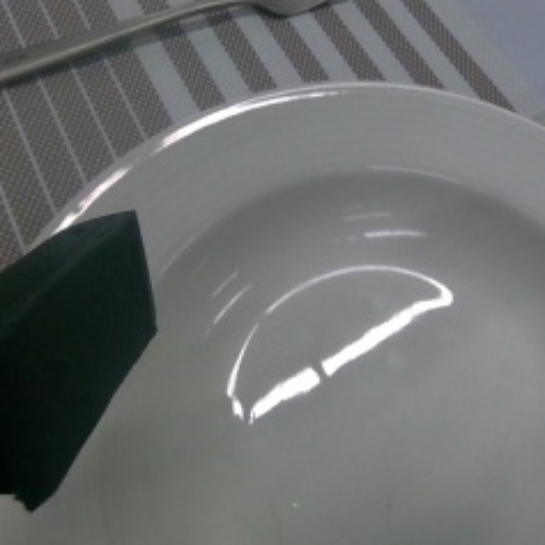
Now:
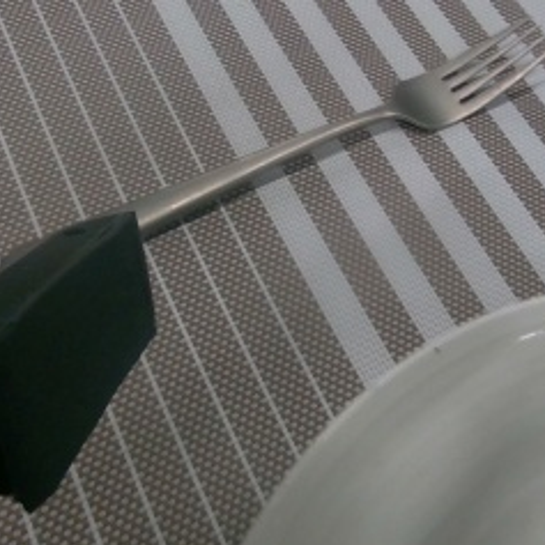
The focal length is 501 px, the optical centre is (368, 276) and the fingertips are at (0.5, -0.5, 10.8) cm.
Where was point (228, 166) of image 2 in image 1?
[113, 26]
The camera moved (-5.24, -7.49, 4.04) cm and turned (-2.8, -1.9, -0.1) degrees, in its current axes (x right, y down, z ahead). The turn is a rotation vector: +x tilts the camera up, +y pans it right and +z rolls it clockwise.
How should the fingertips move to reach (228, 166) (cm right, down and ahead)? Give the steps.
In image 1: (113, 26)
Lens distortion: small
Corrected for the turn = (113, 26) rotated by (2.8, 1.9, 0.1) degrees = (128, -1)
Parallax in y = -1 - 166 = -167 px
Pixels from centre = -1 - 276 = -277 px
Depth = (focal length · move down - pixels from centre · move ahead) / parallax = (501 · (-7.49) - (-277) · 4.04) / (-167) = (-3752.49 - (-1119.08)) / (-167) = -2633.41 / (-167) = 15.8 cm
Right of the camera = (x - centre x) · depth / focal length = (228 - 368) · 15.8 / 501 = -4.4 cm
Down from the camera = (y - centre y) · depth / focal length = (166 - 276) · 15.8 / 501 = -3.5 cm
From the fingertips = (right, down, depth) - fingertips = (-4.4, -3.5, 15.8) - (0.5, -0.5, 10.8) = (-4.9, -3.0, 5.0) cm
Is that point where the fingertips would close? no
